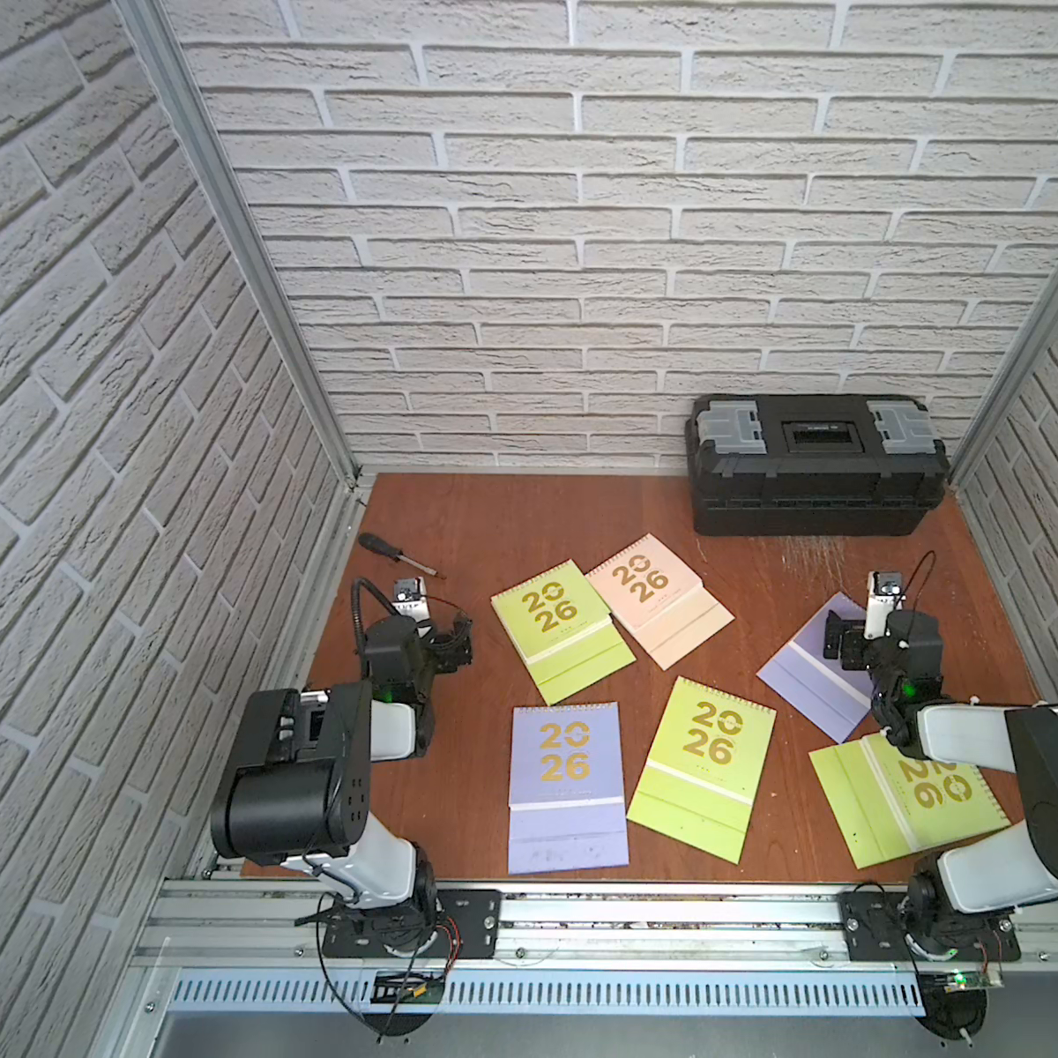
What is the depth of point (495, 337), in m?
1.055
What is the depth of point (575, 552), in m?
1.112
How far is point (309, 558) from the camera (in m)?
1.145
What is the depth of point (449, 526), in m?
1.146
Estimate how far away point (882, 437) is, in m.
1.046
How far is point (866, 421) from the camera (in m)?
1.067
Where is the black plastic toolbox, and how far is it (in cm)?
(759, 464), 101.4 cm
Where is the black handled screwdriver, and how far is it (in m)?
(374, 544), 1.109 m
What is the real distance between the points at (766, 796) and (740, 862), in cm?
9.4
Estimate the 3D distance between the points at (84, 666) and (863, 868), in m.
0.914
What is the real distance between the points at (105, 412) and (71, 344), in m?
0.072
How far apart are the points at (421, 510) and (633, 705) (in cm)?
54.6
